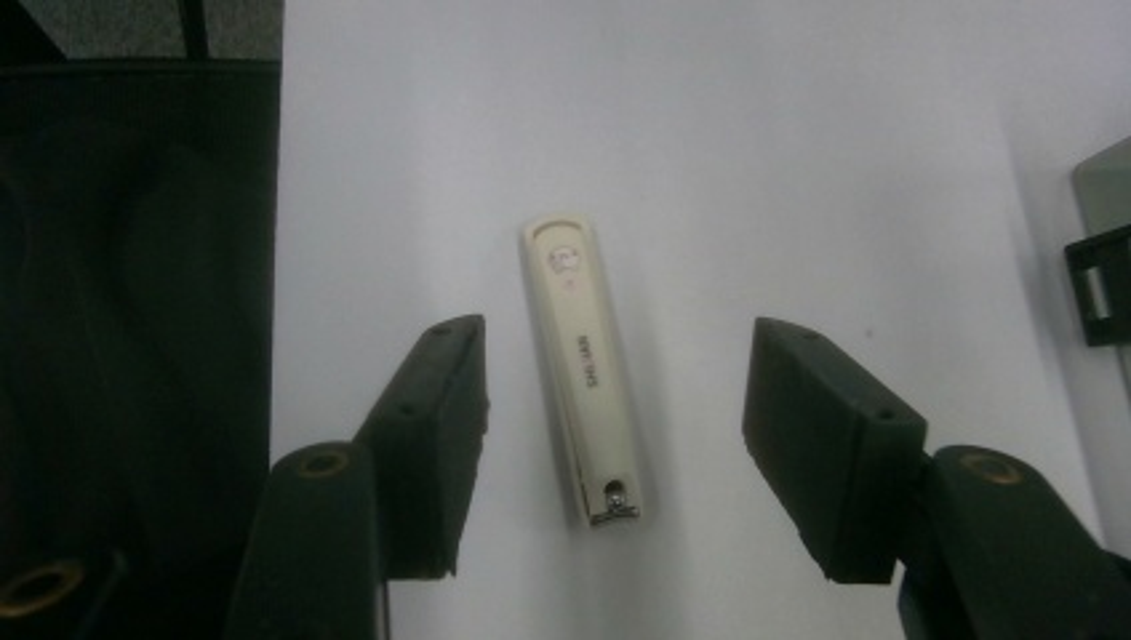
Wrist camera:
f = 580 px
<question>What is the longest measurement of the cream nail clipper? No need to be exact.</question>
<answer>3 inches</answer>
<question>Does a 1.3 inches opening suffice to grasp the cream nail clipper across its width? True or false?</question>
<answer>true</answer>
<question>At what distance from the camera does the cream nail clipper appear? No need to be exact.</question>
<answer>5 inches</answer>
